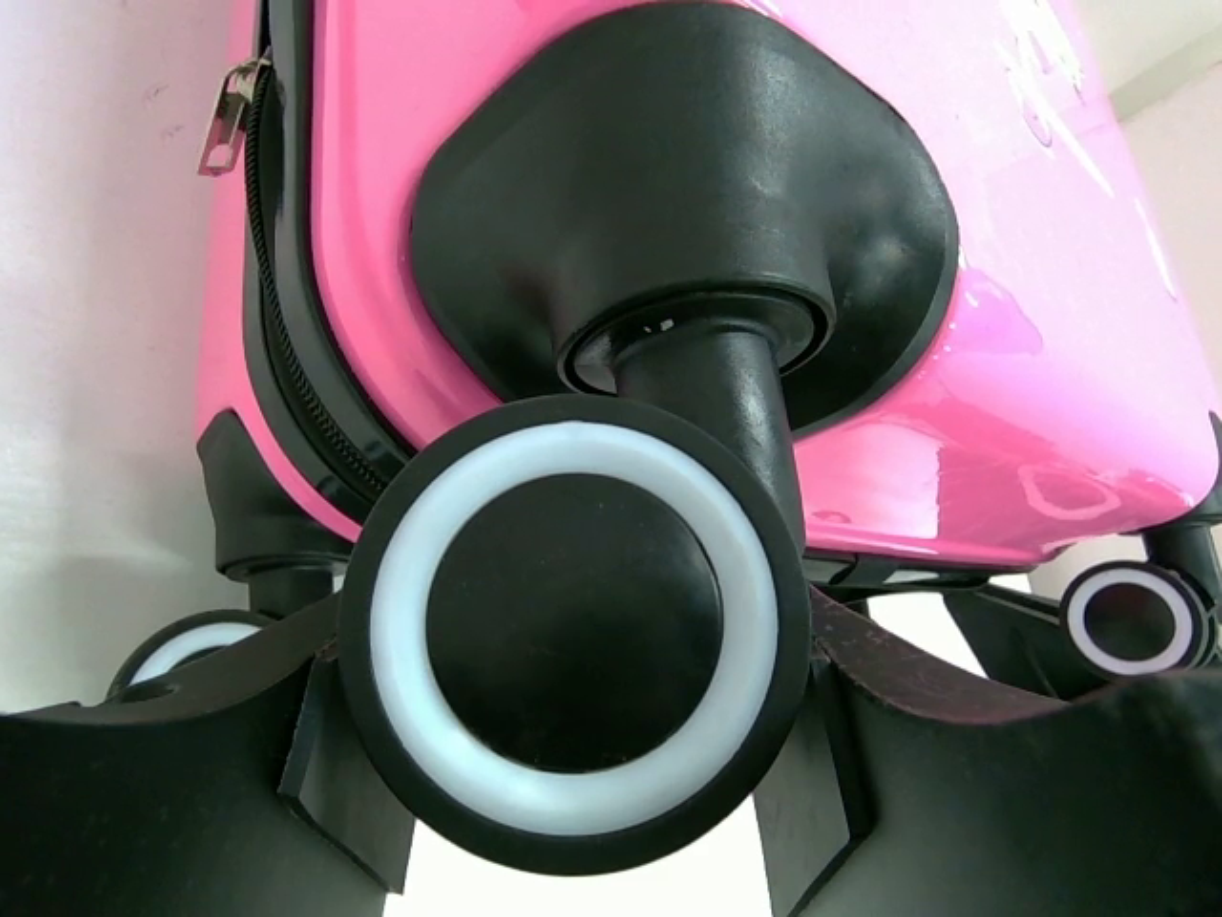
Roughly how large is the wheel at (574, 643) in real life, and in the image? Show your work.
Physical size: about 5.7 cm
Endpoints: (574, 396), (574, 874)
Size in the image = 874 - 396 = 478 px
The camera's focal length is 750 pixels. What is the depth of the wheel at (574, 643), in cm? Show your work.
Depth = focal length * physical size / size in the image = 750 * 5.7 / 478 = 8.9 cm
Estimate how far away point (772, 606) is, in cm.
9.1
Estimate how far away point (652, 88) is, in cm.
11.1
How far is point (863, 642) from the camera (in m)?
0.11
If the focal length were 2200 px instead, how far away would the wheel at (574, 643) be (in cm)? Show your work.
Depth = focal length * physical size / size in the image = 2200 * 5.7 / 478 = 26.2 cm
